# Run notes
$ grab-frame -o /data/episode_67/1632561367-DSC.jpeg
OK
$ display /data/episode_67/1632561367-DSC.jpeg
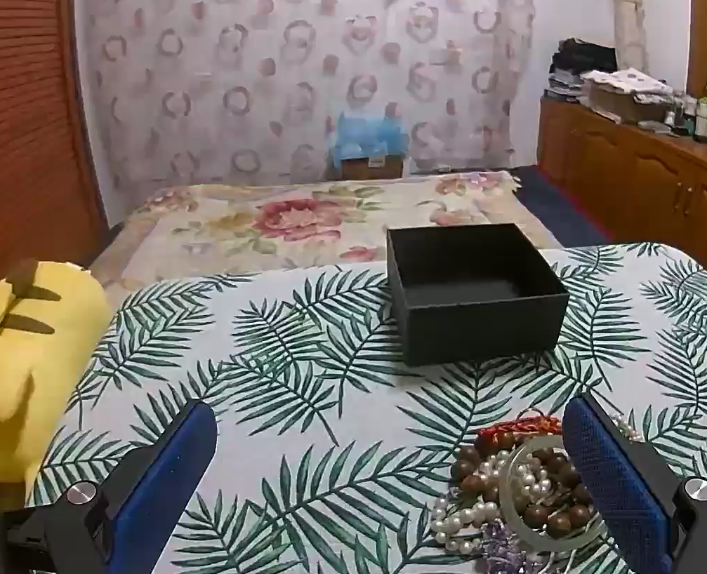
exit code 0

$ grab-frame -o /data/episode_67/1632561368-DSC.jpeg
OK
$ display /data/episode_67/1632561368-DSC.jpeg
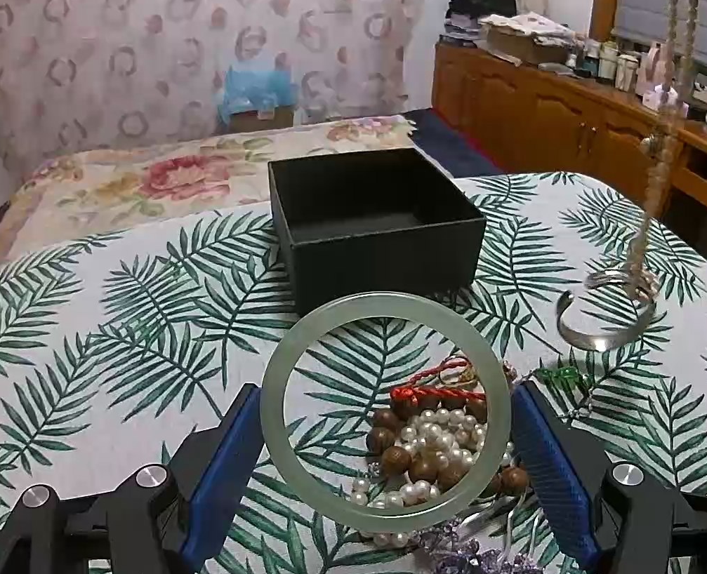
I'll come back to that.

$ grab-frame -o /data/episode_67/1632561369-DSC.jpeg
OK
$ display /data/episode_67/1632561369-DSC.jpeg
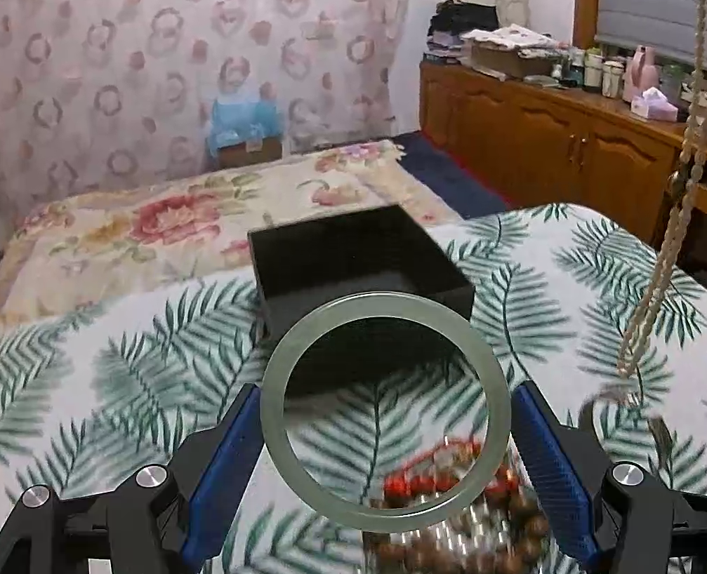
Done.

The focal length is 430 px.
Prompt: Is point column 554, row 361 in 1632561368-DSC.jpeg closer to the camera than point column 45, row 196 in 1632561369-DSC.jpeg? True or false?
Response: true

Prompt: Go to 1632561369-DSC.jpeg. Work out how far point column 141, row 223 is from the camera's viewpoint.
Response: 1.1 m

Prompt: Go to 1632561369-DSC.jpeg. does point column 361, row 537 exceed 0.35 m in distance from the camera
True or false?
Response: false

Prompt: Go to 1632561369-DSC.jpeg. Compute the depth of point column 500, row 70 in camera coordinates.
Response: 1.6 m

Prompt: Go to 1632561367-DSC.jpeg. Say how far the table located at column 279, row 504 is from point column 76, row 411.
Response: 0.2 m

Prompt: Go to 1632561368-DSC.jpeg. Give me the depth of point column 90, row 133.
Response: 1.7 m

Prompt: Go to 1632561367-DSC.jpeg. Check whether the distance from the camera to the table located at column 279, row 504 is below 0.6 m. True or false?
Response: true

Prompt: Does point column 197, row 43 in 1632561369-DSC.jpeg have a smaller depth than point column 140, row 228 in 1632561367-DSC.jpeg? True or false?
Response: false

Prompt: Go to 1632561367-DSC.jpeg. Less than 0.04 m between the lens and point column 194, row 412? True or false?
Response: false

